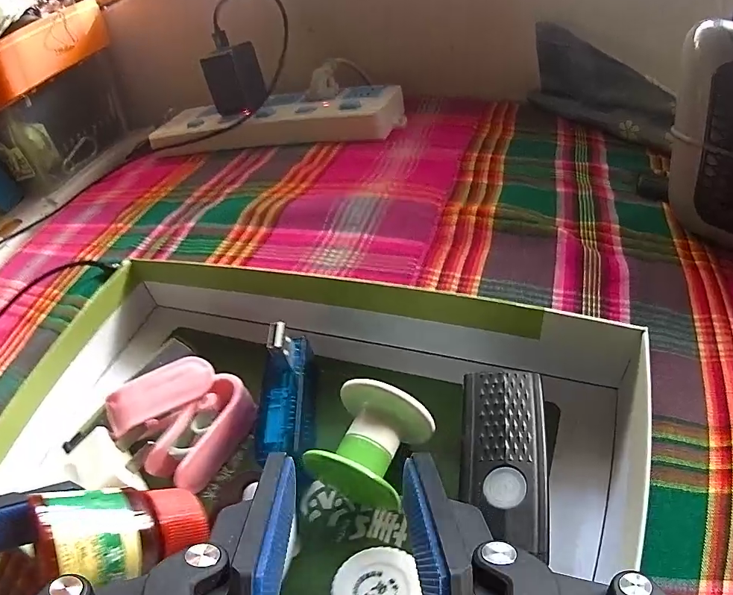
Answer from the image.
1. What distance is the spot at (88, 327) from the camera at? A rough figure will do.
20 centimetres
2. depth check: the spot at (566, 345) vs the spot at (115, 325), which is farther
The spot at (115, 325)
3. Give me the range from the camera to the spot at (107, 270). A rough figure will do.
28 centimetres
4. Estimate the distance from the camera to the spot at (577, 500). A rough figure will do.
13 centimetres
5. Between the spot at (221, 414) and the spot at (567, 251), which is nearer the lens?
The spot at (221, 414)
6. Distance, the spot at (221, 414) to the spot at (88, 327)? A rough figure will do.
10 centimetres
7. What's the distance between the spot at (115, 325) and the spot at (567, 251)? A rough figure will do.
24 centimetres
